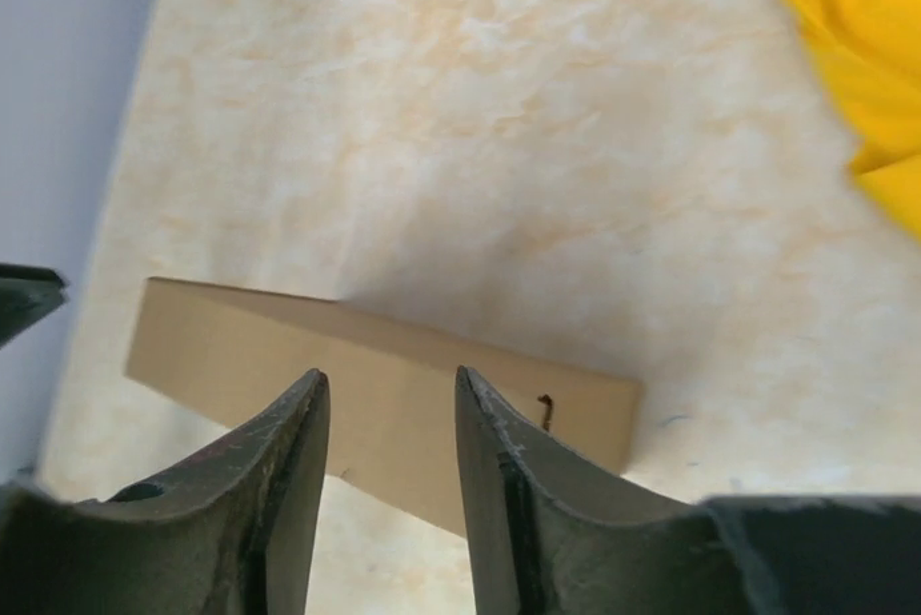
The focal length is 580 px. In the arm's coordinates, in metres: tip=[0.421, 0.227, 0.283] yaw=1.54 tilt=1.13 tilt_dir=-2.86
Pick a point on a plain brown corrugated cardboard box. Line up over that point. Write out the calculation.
Plain brown corrugated cardboard box: pixel (228, 342)
Where the gripper would land: (537, 386)
Offset right in the image ~ -0.157 m
Offset up in the image ~ 0.023 m
Image right, in the arm's axes = (cos(yaw), sin(yaw)) = (cos(1.54), sin(1.54)) = (0.031, 1.000)
Image up, in the arm's axes = (-sin(yaw), cos(yaw)) = (-1.000, 0.031)
Move = offset right * image right + offset up * image up = -0.157 * (0.031, 1.000) + 0.023 * (-1.000, 0.031) = (-0.028, -0.156) m
Goal = tip + move = (0.421, 0.227) + (-0.028, -0.156) = (0.393, 0.071) m
Length of the move = sqrt((-0.028)**2 + (-0.156)**2) = 0.158 m
Lined up already (within 0.02 m)? 0.158 >= 0.02, so no
